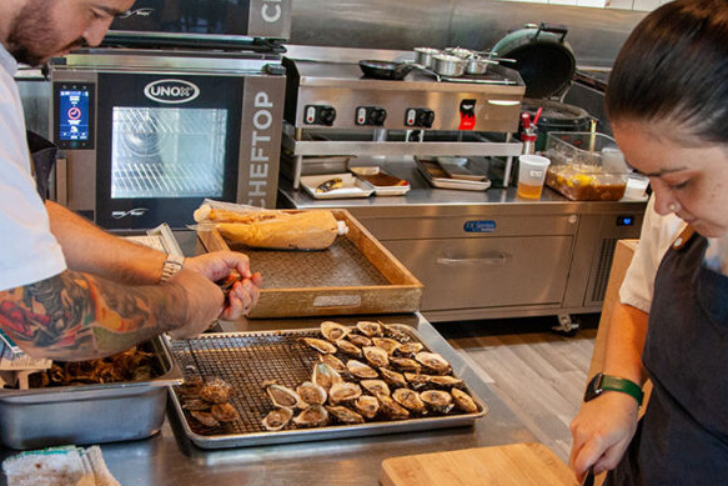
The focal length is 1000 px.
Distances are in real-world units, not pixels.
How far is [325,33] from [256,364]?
3369 millimetres

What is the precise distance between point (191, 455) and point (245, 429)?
11 cm

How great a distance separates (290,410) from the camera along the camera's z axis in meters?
1.96

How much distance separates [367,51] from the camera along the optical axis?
532cm

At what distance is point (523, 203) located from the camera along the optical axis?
488cm

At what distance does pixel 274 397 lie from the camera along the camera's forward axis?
199 centimetres

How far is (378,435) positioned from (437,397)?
0.52 ft

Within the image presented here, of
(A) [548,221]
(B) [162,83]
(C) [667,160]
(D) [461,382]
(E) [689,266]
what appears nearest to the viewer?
(C) [667,160]

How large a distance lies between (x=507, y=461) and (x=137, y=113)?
8.95ft

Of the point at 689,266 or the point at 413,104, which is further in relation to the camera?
the point at 413,104

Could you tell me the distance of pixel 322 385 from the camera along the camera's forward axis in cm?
206

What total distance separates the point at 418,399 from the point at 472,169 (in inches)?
122

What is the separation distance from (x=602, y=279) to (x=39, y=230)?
13.6 ft

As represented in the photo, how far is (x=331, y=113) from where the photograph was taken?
14.6ft

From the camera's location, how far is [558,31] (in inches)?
212

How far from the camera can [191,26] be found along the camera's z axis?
414cm

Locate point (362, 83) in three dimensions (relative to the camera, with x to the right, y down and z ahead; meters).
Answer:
(-0.01, -0.69, 4.45)

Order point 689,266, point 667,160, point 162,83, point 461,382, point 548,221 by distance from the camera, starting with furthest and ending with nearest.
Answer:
1. point 548,221
2. point 162,83
3. point 461,382
4. point 689,266
5. point 667,160

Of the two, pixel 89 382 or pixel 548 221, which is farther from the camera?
pixel 548 221

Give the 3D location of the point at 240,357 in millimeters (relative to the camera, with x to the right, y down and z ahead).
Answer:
(-273, 253, 2190)

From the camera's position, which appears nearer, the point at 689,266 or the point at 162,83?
the point at 689,266

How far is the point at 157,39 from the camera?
418 centimetres

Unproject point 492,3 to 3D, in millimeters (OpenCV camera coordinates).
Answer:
(688, -1281, 5532)
